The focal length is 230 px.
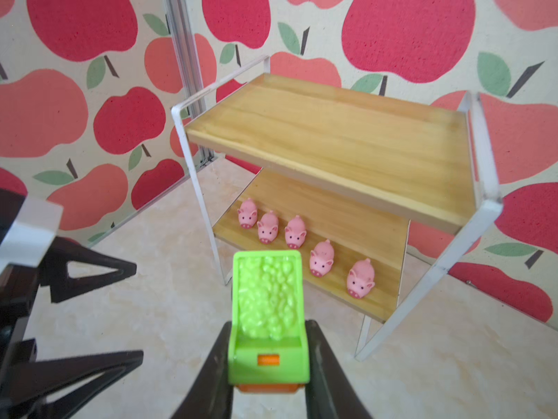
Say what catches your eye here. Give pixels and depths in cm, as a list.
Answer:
- shelf [330, 127]: 26.8 cm

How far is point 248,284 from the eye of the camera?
0.09 meters

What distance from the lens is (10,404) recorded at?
0.12m

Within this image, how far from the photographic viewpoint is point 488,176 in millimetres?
178

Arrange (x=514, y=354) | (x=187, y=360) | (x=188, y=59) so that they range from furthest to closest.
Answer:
1. (x=188, y=59)
2. (x=514, y=354)
3. (x=187, y=360)

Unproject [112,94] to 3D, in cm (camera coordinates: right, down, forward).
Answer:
(-37.9, -24.5, 50.4)

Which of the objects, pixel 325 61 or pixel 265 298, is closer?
pixel 265 298

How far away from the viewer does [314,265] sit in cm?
33.1

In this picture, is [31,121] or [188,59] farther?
[188,59]

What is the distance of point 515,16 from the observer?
0.30m

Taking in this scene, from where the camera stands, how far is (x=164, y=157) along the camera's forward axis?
2.284 ft

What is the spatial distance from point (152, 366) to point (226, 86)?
60.7cm

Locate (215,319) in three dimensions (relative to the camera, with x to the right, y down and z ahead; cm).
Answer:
(-12.3, 19.8, 45.5)

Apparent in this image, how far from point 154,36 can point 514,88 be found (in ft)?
2.29

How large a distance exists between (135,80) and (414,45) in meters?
0.58

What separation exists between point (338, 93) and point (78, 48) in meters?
0.50

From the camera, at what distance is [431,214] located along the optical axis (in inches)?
7.37

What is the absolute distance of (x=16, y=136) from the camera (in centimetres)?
40.2
